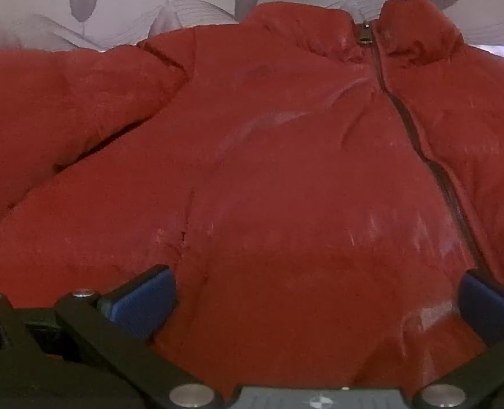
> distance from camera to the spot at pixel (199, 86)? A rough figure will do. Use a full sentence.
The image puts the spot at pixel (199, 86) at a depth of 317 mm.
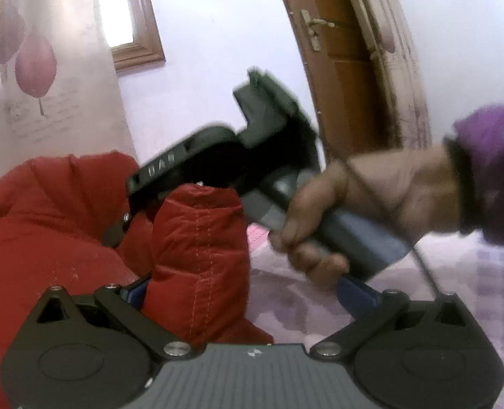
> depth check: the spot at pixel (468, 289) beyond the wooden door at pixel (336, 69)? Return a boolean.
false
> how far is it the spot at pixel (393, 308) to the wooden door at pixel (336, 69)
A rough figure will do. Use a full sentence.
The straight-line distance between the spot at pixel (393, 308) and the wooden door at pixel (336, 69) is 1121 mm.
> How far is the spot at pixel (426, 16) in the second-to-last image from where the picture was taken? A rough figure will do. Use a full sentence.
The camera sees the spot at pixel (426, 16) in the second-to-last image at a depth of 346 mm.
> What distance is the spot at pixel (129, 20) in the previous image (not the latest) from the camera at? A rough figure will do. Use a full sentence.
In camera coordinates, the spot at pixel (129, 20) in the previous image (not the latest) has a depth of 543 mm.
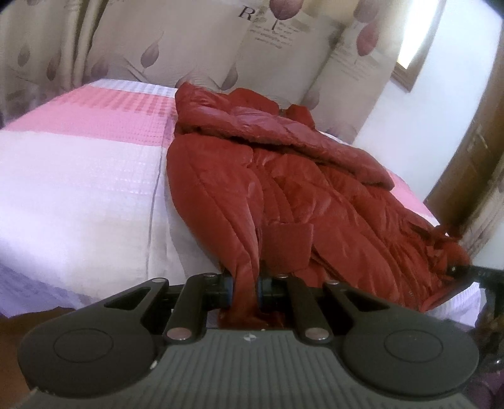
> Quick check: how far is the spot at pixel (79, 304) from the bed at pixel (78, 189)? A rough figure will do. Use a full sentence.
The segment joining the spot at pixel (79, 304) and the bed at pixel (78, 189) has a length of 136 mm.
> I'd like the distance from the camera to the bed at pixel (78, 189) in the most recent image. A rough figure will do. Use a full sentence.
The camera is separated from the bed at pixel (78, 189) in the most recent image by 213 mm.
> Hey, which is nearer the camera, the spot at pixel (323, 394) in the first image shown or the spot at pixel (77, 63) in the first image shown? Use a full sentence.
Of the spot at pixel (323, 394) in the first image shown and the spot at pixel (77, 63) in the first image shown, the one in front from the camera's view is the spot at pixel (323, 394) in the first image shown.
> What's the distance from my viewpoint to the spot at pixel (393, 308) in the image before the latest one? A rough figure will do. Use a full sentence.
The z-distance from the camera to the spot at pixel (393, 308) in the image before the latest one is 76 mm.
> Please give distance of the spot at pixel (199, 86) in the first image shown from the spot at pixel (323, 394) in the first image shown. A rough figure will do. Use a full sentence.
distance from the spot at pixel (199, 86) in the first image shown to the spot at pixel (323, 394) in the first image shown is roughly 286 mm
